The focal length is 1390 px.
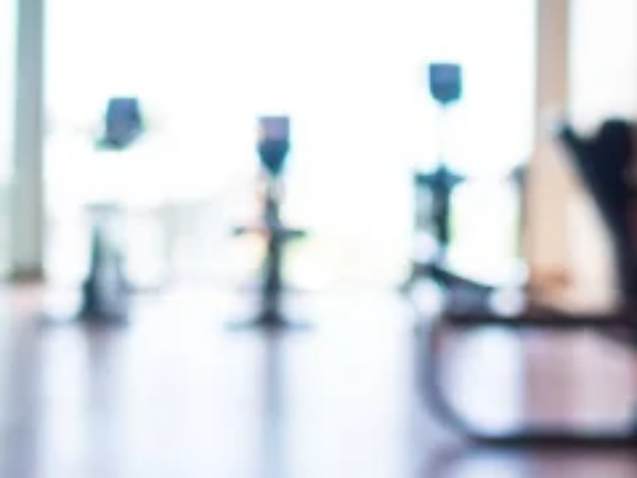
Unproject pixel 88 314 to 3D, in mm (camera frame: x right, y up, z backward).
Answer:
(-1420, -464, -8638)

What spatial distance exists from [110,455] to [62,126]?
6.74 meters

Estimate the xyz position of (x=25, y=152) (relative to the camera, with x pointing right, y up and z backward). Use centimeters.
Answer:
(-231, 68, -1091)

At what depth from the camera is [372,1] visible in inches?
445

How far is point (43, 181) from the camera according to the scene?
1101 cm

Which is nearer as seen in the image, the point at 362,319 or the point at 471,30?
the point at 362,319

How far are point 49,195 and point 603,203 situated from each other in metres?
6.94

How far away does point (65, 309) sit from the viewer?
9.37 m

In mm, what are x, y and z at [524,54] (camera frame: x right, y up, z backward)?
(1675, 1502, -11243)

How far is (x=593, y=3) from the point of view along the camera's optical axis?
9.44m

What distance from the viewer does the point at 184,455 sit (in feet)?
15.3

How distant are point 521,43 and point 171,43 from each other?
9.41 feet

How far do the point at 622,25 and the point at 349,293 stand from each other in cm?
330

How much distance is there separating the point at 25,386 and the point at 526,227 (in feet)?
20.0

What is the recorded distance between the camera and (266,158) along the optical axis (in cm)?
915

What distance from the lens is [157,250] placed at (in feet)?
37.0

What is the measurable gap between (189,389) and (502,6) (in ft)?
19.9

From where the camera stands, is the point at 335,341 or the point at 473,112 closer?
the point at 335,341

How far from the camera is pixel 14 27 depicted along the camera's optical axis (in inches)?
425

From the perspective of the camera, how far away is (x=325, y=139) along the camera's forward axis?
11.3 meters

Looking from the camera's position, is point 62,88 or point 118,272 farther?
point 62,88
